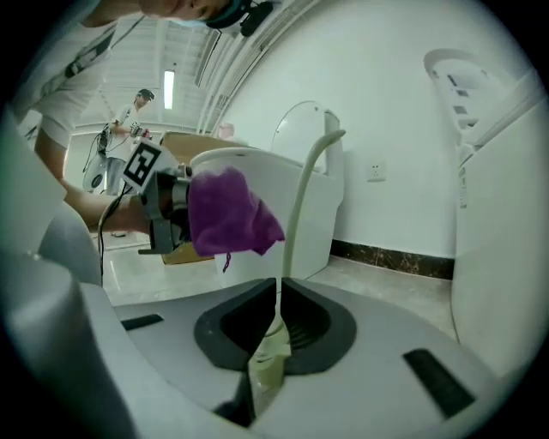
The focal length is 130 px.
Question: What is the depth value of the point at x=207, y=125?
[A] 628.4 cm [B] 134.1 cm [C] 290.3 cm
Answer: C

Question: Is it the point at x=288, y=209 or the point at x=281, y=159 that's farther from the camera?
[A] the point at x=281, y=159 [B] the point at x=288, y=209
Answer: B

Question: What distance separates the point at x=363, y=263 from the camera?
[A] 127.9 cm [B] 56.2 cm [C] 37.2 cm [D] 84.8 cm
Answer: B

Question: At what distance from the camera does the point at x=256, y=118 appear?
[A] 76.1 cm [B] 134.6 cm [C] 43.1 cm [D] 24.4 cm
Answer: B

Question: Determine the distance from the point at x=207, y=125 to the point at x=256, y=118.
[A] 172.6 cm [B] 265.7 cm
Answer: B

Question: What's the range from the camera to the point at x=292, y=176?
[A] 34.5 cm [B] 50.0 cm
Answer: A

